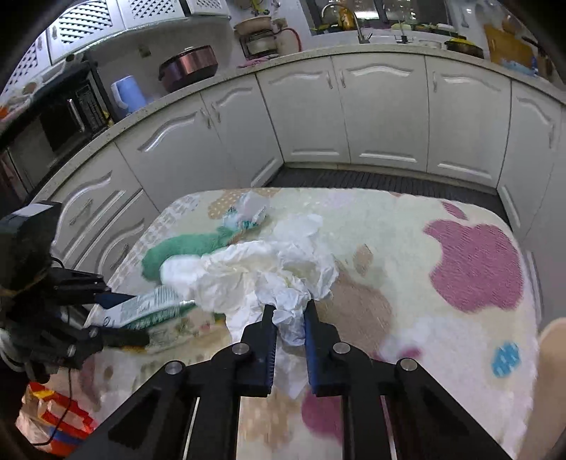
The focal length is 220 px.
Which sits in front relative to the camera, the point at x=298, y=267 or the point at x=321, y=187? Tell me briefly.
Going with the point at x=298, y=267.

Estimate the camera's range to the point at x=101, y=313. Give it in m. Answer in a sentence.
It's 0.146 meters away.

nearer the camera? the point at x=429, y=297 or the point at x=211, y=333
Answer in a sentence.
The point at x=429, y=297 is closer.

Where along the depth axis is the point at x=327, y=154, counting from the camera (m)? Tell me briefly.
Looks like 1.211 meters.

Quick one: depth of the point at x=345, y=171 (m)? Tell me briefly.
Estimated at 1.231 meters.

